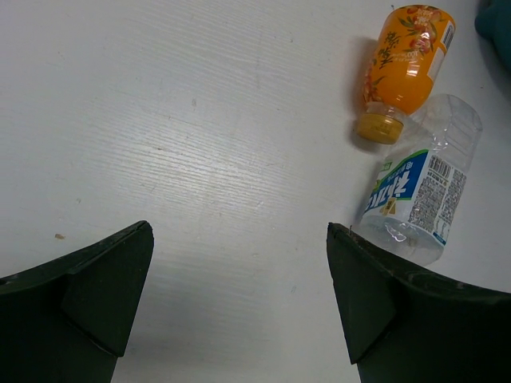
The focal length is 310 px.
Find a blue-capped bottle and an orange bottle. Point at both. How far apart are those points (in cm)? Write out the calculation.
Blue-capped bottle: at (416, 195), depth ~ 26.3 cm
Orange bottle: at (417, 32), depth ~ 27.2 cm
Difference in the image plane ~ 14.3 cm
Depth difference = 27.2 - 26.3 = 0.9 cm
Total distance = sqrt(difference in the image plane**2 + depth difference**2) = sqrt(14.3**2 + 0.9**2) = 14.3 cm
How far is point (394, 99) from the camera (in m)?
0.285
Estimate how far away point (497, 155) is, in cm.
38.2
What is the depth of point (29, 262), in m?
0.228
